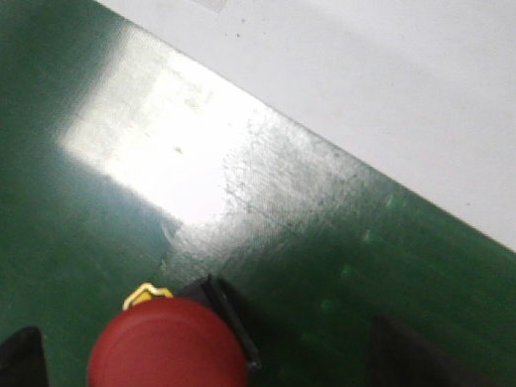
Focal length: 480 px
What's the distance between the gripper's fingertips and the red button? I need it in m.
0.017 m
